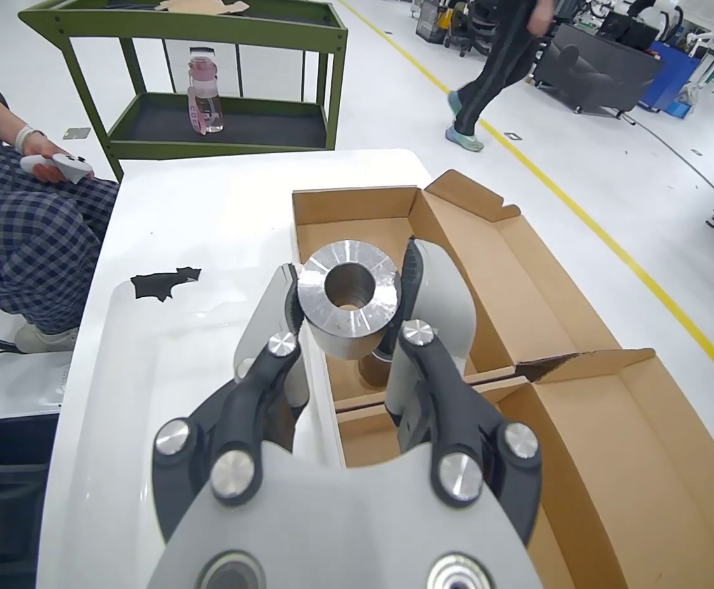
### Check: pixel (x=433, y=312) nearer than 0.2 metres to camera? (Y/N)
Y

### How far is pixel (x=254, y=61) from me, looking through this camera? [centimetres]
159.1 centimetres

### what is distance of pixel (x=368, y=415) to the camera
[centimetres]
28.8 centimetres

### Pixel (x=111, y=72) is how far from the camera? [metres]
1.985 metres

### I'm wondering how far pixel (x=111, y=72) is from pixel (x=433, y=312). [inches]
122.3 inches

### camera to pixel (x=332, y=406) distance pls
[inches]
10.3 inches

